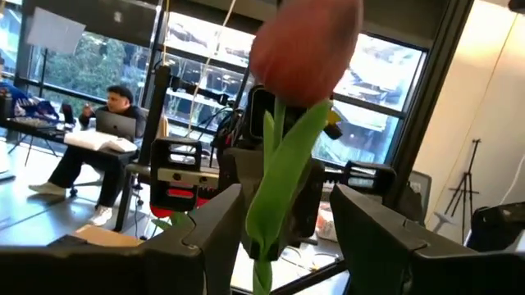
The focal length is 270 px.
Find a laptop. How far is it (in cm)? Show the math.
Location: (117, 125)
Edge pixels: (96, 120), (134, 130)
Size in the image = sqrt((134 - 96)**2 + (130 - 120)**2) = 39 px
True size ~ 29.9 cm
Depth = focal length * true size / size in the image = 270 * 29.9 / 39 = 207.0 cm
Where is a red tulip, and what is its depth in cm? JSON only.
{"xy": [305, 41], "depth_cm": 9.5}
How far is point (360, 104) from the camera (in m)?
3.23
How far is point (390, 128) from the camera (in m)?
3.29
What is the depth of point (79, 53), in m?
2.90
